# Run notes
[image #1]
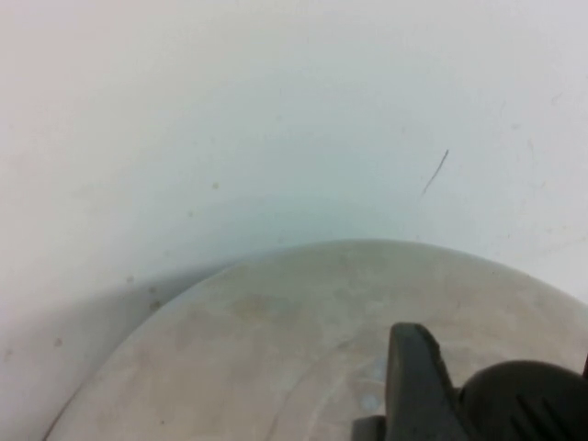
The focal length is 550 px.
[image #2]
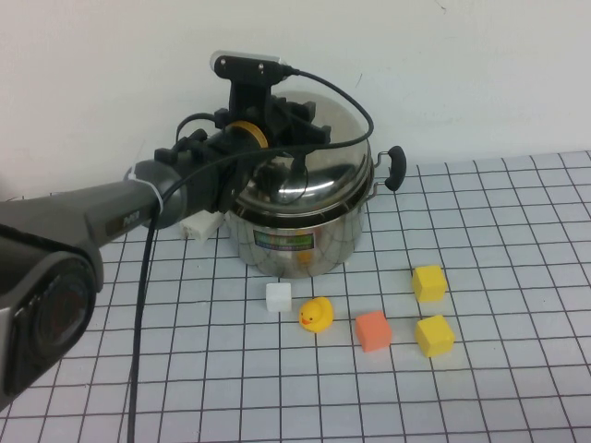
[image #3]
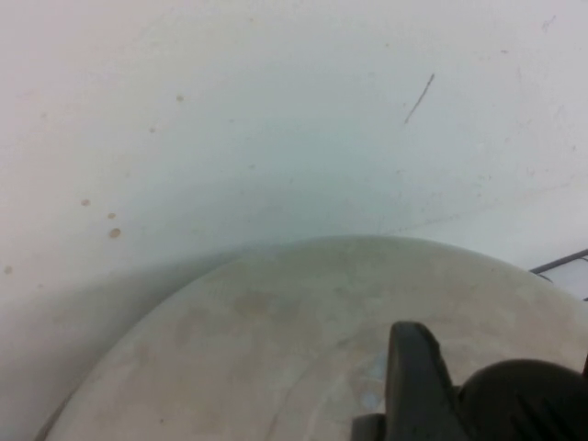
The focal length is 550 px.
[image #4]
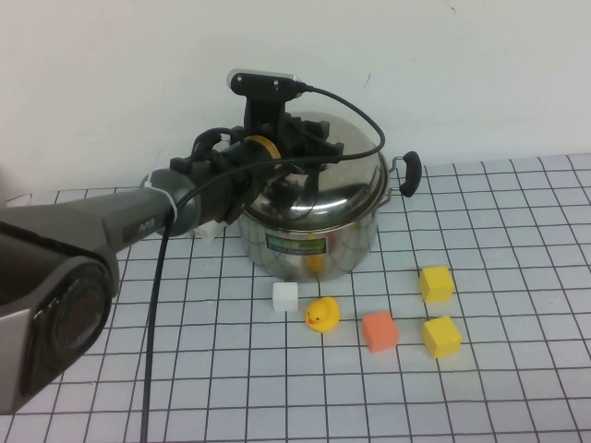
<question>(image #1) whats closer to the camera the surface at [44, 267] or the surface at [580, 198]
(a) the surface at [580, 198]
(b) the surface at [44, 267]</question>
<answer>(b)</answer>
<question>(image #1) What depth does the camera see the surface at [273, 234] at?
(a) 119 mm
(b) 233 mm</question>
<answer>(b)</answer>
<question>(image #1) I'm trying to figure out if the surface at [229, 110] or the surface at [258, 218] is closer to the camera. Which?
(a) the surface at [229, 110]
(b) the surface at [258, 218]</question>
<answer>(a)</answer>
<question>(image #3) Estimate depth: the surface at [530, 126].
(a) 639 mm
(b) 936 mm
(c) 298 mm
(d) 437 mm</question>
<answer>(c)</answer>
